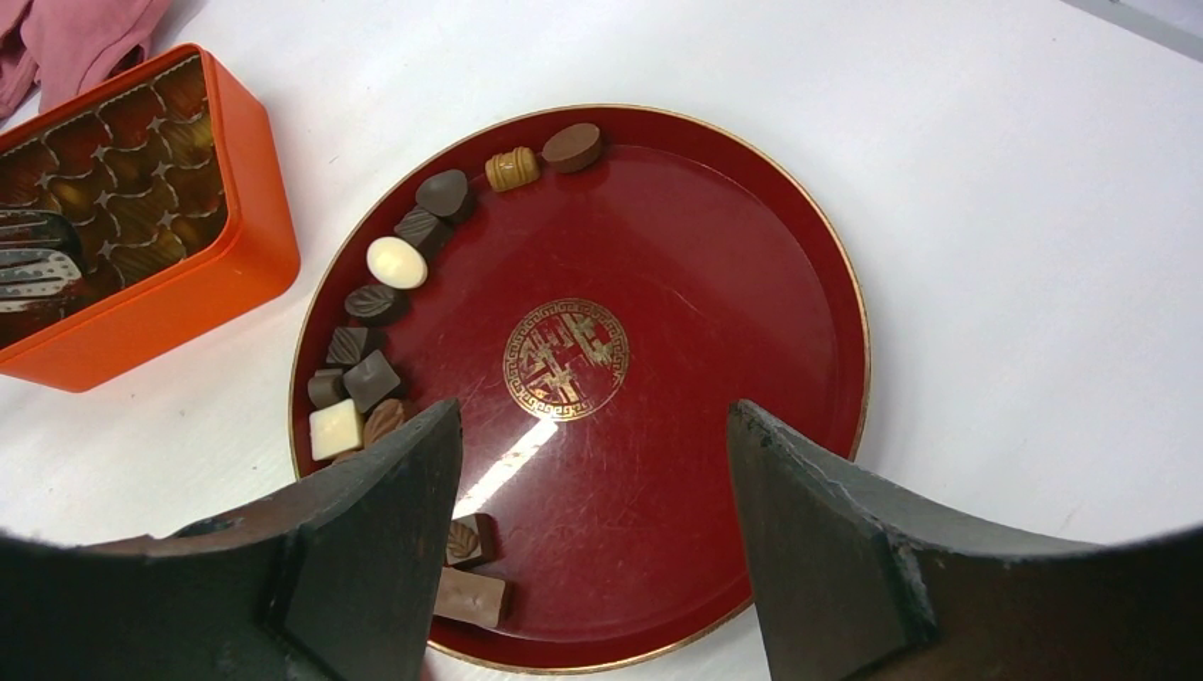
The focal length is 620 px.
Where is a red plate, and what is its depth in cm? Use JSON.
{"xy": [637, 297], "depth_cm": 33.5}
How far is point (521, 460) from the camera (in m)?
0.315
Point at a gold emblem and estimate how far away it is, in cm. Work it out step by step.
Position in the image: (565, 361)
Endpoints: (520, 405), (611, 314)
Apparent size = √((611 - 520)² + (405 - 314)²) = 129 px
Physical size ≈ 6.9 cm
Distance = focal length × physical size / apparent size = 620 × 6.9 / 129 = 33.2 cm
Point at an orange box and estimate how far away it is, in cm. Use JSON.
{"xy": [182, 298], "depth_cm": 36.0}
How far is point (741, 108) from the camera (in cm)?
37.2
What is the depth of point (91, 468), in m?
0.377
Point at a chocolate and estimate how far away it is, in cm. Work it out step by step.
Position in the image: (378, 304)
Endpoints: (345, 305), (407, 305)
Apparent size = 407 - 345 = 62 px
Physical size ≈ 3.7 cm
Distance = focal length × physical size / apparent size = 620 × 3.7 / 62 = 37.0 cm
